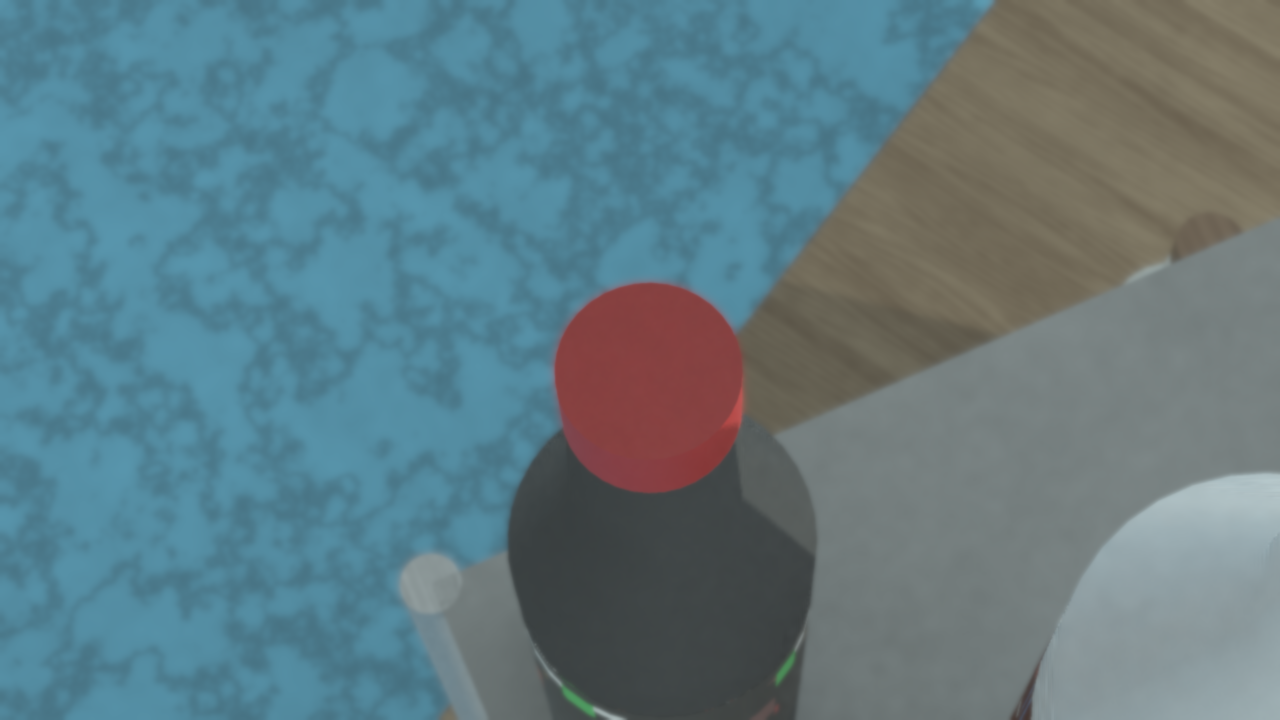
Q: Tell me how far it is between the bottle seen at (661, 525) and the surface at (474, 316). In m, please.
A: 1.87 meters
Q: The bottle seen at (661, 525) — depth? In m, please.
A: 0.42 meters
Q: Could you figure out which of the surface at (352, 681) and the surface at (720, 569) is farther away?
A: the surface at (352, 681)
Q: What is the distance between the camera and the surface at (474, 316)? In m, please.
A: 2.28 meters
